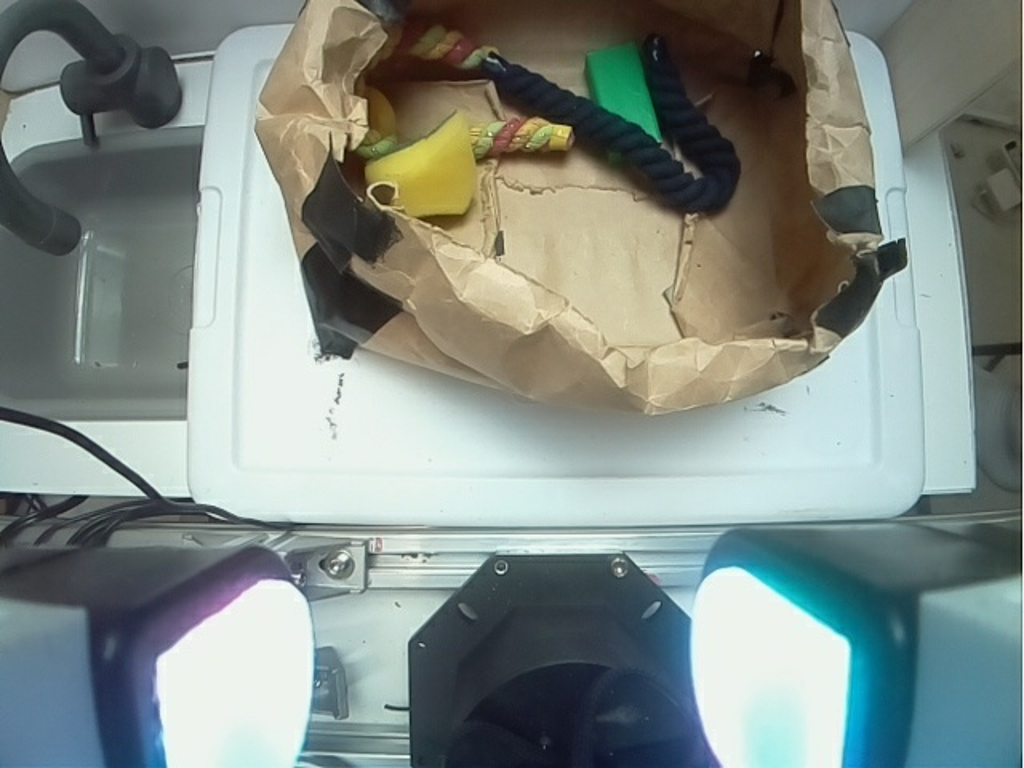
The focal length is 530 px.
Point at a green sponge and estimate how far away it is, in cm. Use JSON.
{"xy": [621, 87], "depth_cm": 28.4}
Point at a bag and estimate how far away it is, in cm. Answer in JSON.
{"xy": [528, 303], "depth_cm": 18.7}
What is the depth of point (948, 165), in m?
0.298
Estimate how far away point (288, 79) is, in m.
0.201
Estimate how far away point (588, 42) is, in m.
0.293
